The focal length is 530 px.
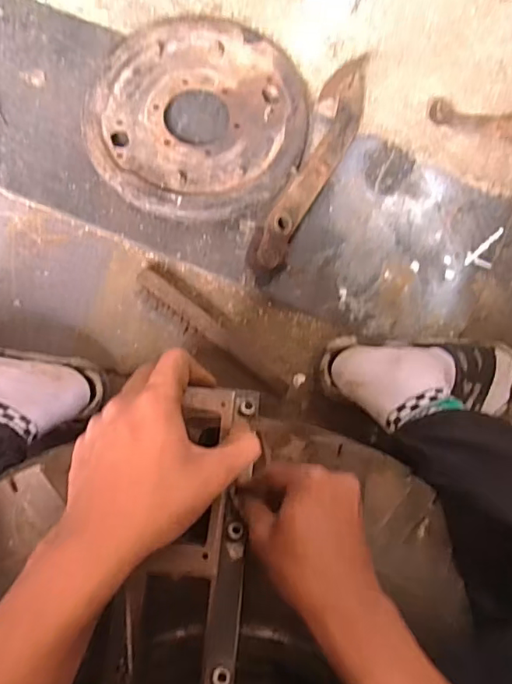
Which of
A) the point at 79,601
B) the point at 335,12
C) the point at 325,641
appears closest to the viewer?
the point at 79,601

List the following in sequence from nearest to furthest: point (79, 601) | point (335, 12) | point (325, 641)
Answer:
point (79, 601) → point (325, 641) → point (335, 12)

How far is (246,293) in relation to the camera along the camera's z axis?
0.69 metres

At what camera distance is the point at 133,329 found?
0.67 metres

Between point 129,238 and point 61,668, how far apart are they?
1.716ft

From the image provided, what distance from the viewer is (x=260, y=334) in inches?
26.98

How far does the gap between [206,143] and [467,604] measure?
61.0 centimetres

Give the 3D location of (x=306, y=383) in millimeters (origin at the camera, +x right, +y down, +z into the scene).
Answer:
(65, 54, 681)

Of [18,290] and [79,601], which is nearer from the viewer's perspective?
[79,601]

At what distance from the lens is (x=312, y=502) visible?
37.4 cm

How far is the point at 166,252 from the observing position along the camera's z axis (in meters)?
0.69

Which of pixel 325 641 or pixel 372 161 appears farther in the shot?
pixel 372 161

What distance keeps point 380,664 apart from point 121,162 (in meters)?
0.61

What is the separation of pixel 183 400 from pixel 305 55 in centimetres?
61.5

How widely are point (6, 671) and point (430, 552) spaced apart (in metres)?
0.35

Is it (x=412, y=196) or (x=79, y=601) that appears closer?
(x=79, y=601)

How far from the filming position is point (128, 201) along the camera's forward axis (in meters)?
0.67

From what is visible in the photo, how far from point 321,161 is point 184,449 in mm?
496

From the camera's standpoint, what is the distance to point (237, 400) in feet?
1.57

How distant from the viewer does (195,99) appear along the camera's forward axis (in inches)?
28.65

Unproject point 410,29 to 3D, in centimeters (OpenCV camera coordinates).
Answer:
(22.3, -44.9, 76.0)

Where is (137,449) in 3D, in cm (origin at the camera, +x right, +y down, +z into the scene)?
(-6.9, 6.2, 30.5)

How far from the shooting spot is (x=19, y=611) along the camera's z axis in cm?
27.2
